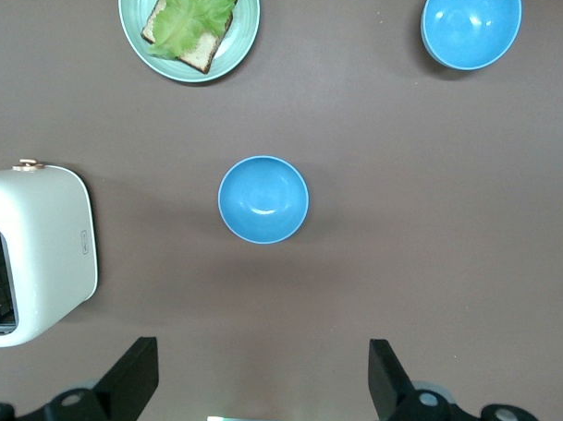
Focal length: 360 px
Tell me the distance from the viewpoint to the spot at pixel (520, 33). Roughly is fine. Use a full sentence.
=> The distance from the camera to the spot at pixel (520, 33) is 21 in.
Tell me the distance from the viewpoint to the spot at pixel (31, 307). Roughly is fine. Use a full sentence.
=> The distance from the camera to the spot at pixel (31, 307) is 18 in.
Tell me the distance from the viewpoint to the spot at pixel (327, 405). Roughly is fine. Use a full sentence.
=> The distance from the camera to the spot at pixel (327, 405) is 27 in.
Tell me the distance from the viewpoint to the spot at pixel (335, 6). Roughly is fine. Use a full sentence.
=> The distance from the camera to the spot at pixel (335, 6) is 21 in.
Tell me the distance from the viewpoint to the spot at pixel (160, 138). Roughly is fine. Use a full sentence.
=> The distance from the camera to the spot at pixel (160, 138) is 23 in.
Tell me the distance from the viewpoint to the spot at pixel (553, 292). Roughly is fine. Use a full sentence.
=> The distance from the camera to the spot at pixel (553, 292) is 24 in.
